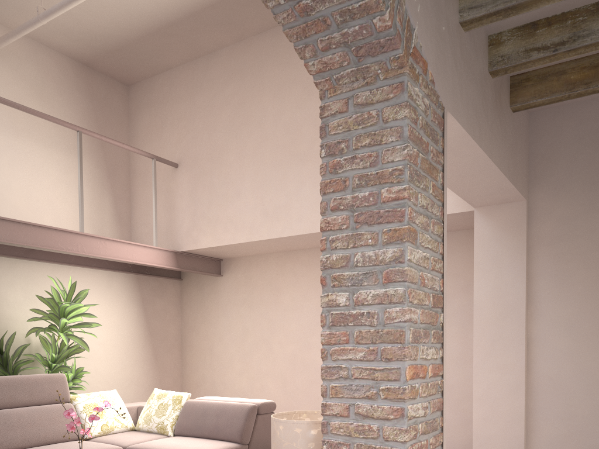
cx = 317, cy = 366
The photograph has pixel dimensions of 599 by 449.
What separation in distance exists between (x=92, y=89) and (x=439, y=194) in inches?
206

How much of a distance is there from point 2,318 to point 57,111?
90.1 inches

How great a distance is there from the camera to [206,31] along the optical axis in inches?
204

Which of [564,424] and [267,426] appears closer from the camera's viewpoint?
[564,424]

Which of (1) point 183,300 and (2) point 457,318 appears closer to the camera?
(2) point 457,318

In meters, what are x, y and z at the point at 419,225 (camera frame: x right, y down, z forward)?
(0.41, -0.57, 2.15)

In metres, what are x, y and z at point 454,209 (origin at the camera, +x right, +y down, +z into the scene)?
(1.10, -1.27, 4.28)

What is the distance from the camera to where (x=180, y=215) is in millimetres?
5911

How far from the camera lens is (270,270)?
612 cm

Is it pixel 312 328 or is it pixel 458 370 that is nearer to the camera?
pixel 458 370

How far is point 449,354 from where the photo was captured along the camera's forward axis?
5.04m

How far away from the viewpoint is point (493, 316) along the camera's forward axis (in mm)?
4065

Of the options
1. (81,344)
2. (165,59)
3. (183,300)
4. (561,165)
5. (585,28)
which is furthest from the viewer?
(183,300)

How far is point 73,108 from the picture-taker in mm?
5705

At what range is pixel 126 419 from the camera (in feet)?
15.9

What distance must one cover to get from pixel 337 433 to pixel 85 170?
5080mm

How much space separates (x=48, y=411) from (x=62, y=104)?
134 inches

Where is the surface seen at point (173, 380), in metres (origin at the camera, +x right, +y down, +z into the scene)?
(-1.86, 0.18, 6.83)

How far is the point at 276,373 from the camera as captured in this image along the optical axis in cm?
613

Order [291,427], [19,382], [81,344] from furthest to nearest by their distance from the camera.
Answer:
1. [81,344]
2. [19,382]
3. [291,427]

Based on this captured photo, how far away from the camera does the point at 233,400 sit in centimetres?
467

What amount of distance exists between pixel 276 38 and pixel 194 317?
3266 mm

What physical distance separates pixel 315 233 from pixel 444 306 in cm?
287
